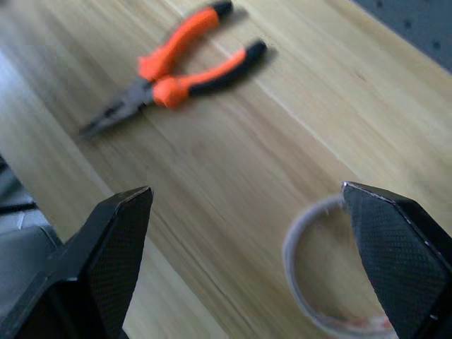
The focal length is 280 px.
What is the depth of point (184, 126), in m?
0.214
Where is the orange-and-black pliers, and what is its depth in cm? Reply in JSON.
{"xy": [154, 86], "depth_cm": 21.2}
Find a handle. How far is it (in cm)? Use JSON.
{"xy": [171, 90], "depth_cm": 20.7}
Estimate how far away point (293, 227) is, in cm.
18.9
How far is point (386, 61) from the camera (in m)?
0.209
